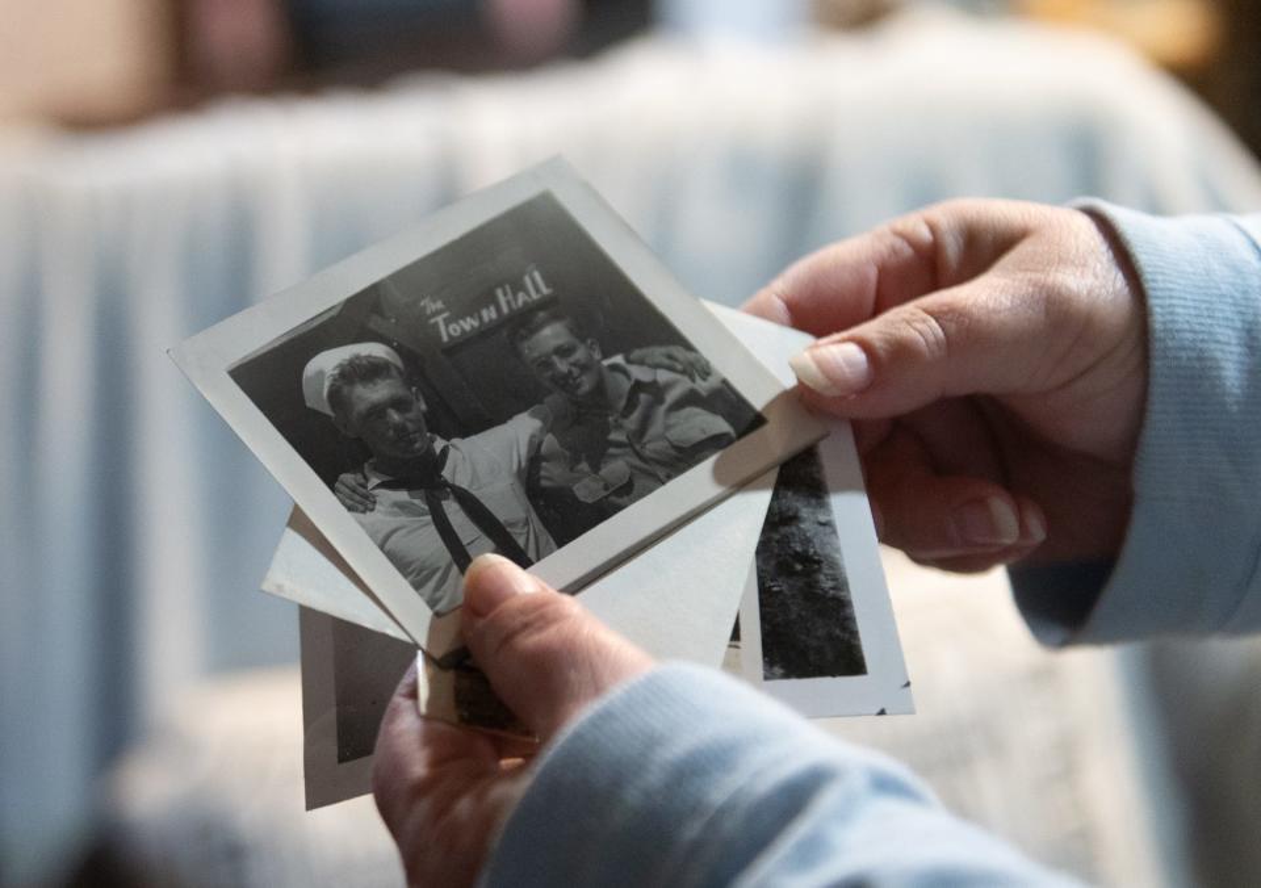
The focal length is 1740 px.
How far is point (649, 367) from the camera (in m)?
0.419
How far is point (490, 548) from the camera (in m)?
0.393
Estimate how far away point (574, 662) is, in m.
0.353
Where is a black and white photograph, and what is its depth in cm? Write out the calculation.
Pixel: (497, 398)
Edge pixels: (213, 398), (801, 409)
Size in the image = √((801 - 213)² + (409 - 398)²) = 588 px
Real size ≈ 13.8 cm
Depth = focal length × real size / size in the image = 1740 × 13.8 / 588 = 40.8 cm
